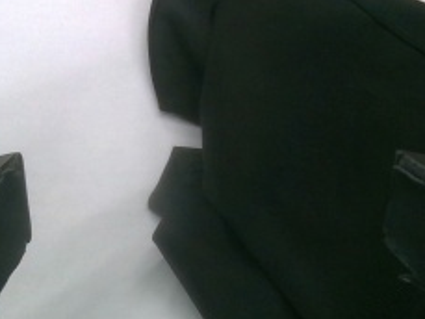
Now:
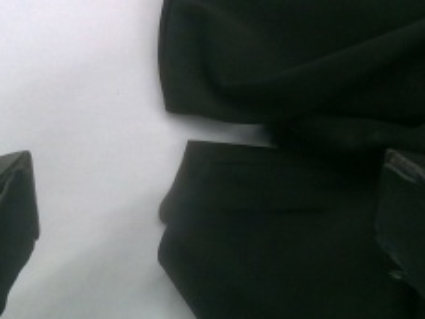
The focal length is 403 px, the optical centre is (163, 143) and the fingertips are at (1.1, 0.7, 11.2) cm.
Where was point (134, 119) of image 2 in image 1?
[131, 118]
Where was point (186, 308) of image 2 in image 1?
[187, 299]
